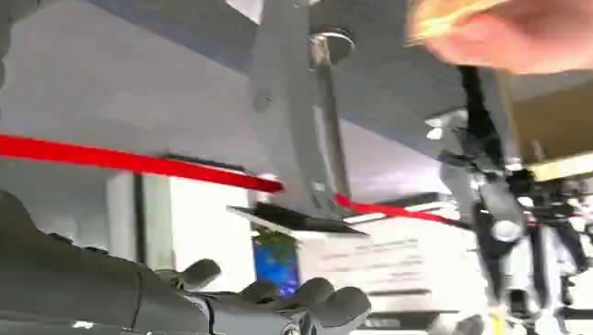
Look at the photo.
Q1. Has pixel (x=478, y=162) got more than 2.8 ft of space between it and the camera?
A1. Yes

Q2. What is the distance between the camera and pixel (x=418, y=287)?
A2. 24.0 ft

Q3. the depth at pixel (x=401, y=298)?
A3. 24.3 ft

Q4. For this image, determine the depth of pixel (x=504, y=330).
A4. 5.7 ft

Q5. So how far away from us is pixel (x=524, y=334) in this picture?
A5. 5.6 ft

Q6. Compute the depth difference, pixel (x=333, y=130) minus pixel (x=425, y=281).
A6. -17.3 ft

